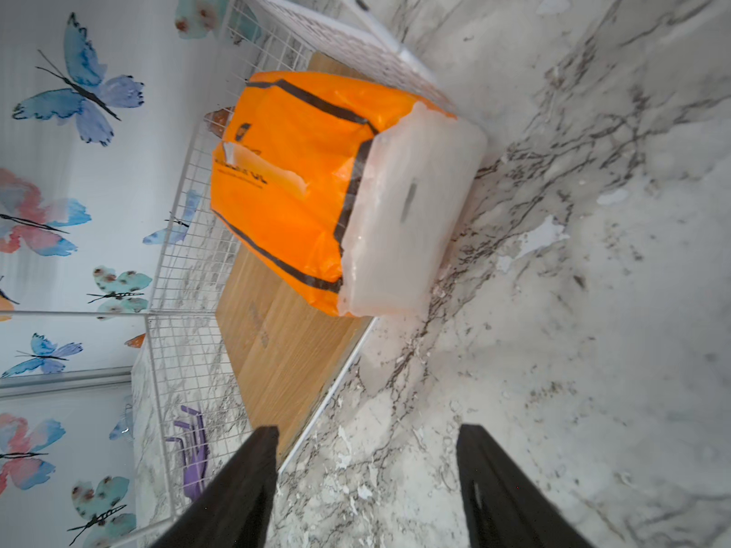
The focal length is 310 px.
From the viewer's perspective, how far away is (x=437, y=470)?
0.167m

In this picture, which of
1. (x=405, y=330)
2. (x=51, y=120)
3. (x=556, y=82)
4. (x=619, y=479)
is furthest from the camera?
(x=51, y=120)

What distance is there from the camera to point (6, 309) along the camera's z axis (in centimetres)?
50.7

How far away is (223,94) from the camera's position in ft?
1.381

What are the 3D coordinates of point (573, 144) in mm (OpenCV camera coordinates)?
(92, -54, 138)

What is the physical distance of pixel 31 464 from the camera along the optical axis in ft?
1.902

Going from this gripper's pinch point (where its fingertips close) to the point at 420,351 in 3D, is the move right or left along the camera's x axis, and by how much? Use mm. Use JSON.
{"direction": "right", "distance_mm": 34}

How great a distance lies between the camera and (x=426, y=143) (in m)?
0.123

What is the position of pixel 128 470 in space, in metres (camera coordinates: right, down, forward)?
(-0.518, 0.399, 0.657)

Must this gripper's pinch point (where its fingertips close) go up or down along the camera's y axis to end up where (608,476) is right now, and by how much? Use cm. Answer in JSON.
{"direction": "down", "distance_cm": 2.2}

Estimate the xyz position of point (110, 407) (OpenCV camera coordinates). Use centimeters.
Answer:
(-59.0, 28.8, 69.5)

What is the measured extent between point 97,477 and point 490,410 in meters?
0.844

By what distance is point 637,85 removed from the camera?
0.124 m

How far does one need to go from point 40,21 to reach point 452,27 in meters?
0.422

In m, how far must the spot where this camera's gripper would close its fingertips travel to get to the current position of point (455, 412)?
0.086

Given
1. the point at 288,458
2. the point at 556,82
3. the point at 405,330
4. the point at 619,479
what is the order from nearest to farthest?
the point at 619,479 < the point at 556,82 < the point at 405,330 < the point at 288,458

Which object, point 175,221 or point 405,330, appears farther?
point 175,221

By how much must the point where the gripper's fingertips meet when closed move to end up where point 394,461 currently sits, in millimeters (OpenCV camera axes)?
(18, 56, 92)

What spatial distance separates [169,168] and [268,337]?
35.1 cm

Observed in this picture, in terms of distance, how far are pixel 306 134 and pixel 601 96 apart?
12.7cm

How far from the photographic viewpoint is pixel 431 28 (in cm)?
19.6

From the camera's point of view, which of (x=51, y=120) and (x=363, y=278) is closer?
(x=363, y=278)

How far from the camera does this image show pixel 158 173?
1.518 ft

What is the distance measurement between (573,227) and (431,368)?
0.096 m

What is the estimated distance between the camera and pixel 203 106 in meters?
0.421

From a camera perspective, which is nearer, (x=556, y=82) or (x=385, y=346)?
(x=556, y=82)

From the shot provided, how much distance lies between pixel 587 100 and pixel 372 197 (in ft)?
0.342
